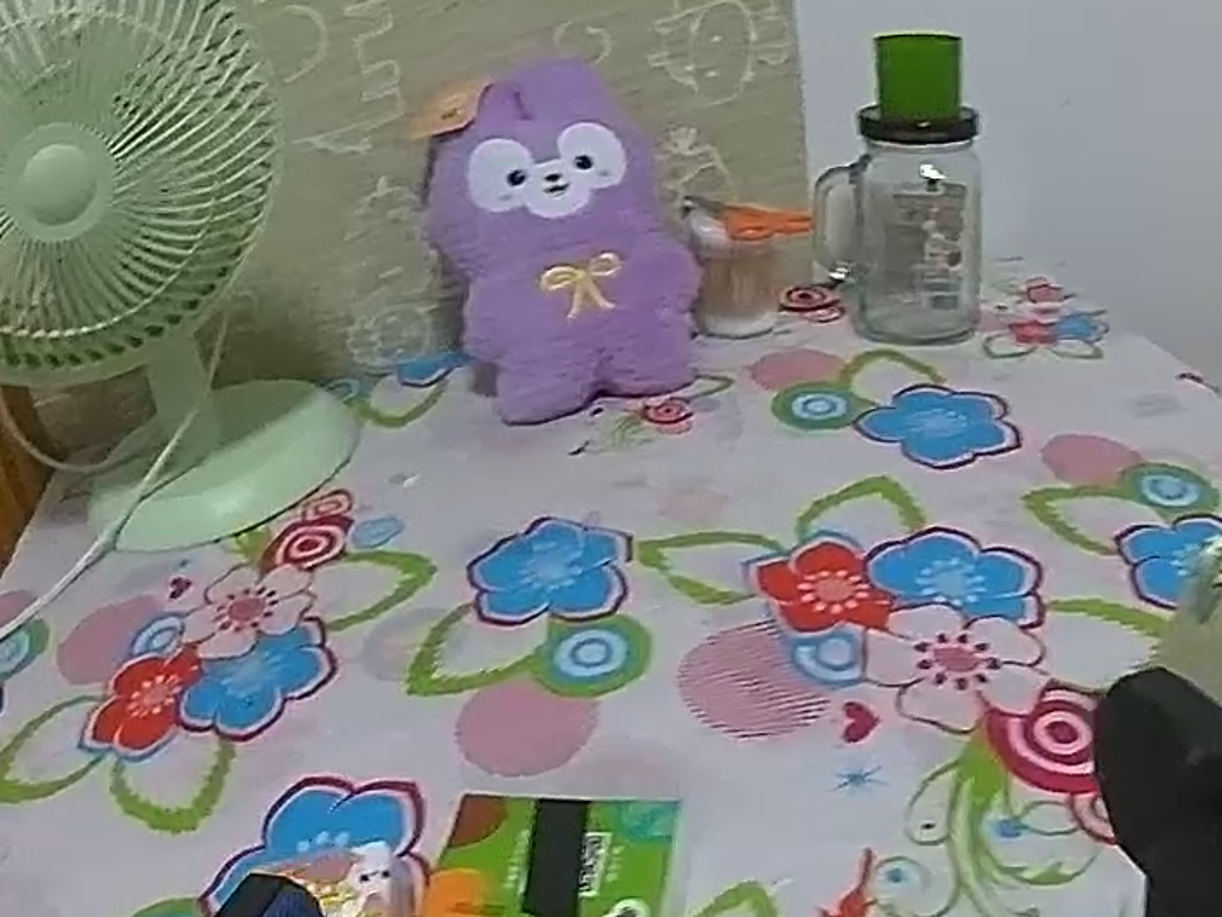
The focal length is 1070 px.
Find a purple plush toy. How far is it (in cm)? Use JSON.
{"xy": [571, 273], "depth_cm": 57.0}
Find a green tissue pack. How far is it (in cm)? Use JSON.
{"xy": [562, 879], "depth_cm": 30.0}
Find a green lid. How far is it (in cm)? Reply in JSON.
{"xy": [919, 78], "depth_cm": 56.6}
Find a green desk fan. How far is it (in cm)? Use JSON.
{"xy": [68, 186], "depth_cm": 36.2}
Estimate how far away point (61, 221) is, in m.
0.37
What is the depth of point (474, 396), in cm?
63.7
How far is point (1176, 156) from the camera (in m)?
0.79
